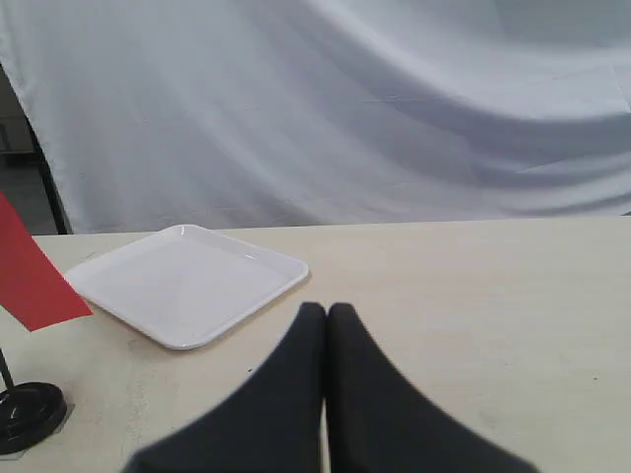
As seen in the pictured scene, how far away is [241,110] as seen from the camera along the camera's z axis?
119.8 cm

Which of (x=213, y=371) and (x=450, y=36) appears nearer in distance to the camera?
(x=213, y=371)

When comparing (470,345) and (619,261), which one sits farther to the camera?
(619,261)

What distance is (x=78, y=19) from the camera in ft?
3.686

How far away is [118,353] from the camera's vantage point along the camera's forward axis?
18.79 inches

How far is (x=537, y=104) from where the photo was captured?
117.8cm

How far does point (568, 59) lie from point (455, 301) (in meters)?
0.899

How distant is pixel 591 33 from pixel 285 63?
2.341 ft

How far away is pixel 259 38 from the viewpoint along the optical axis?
1.137m

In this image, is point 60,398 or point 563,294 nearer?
point 60,398

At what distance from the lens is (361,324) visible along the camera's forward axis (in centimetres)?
10.8

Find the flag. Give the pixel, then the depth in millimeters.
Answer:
(30, 277), 383 millimeters

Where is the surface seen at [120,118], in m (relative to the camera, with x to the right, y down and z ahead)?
(-0.482, -0.244, 1.219)

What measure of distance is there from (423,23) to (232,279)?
0.817m

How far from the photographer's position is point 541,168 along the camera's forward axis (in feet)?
4.141

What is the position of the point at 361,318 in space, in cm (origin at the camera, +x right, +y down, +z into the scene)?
(4.8, 10.6, 50.1)

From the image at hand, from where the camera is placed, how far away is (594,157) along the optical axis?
4.093ft

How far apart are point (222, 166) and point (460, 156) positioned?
0.611 metres

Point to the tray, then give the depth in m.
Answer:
[188,281], 0.595 m
